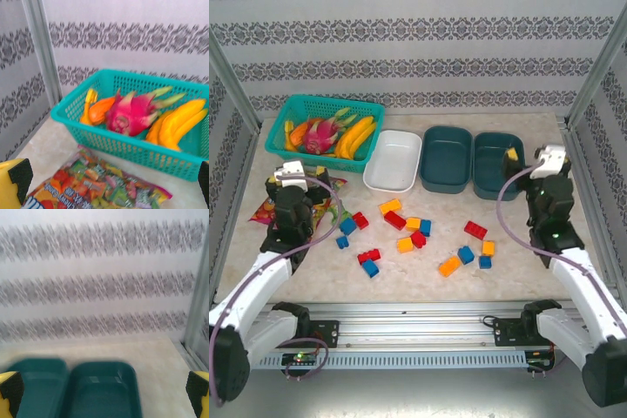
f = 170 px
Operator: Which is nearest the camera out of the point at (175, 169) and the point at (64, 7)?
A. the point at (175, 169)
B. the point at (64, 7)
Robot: A
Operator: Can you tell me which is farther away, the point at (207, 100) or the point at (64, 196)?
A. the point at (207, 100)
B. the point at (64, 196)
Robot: A
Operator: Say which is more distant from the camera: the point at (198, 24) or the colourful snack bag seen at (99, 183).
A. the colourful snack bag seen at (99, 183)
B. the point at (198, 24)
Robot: B
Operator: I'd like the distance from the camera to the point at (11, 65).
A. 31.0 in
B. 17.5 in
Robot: B
